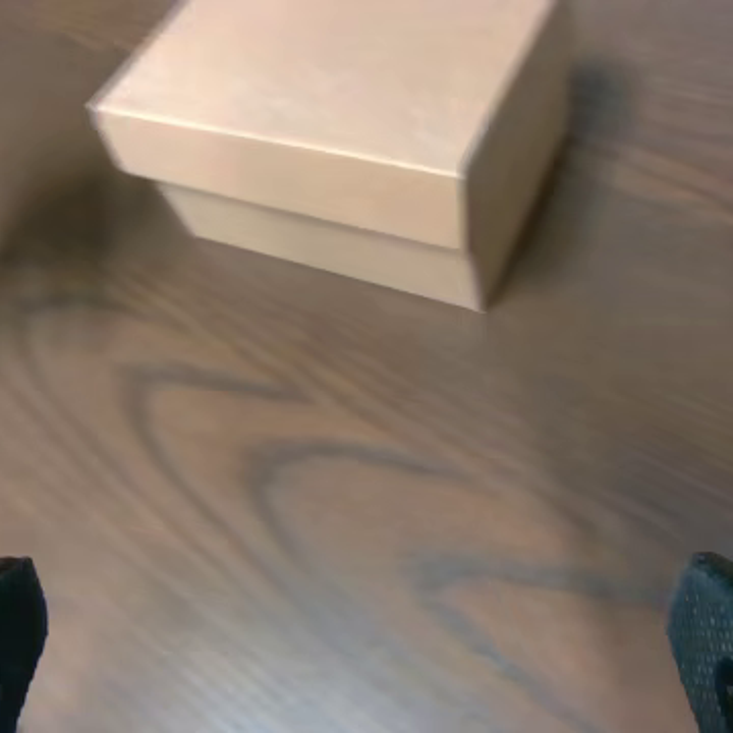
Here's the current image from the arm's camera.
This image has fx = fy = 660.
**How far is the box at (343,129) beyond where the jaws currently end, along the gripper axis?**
21.8 cm along the approach axis.

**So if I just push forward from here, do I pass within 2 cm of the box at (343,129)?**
No.

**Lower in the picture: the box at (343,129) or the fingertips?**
In the picture, the fingertips appear lower than the box at (343,129).

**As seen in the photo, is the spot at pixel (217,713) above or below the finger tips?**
In the photo, the spot at pixel (217,713) is below the finger tips.

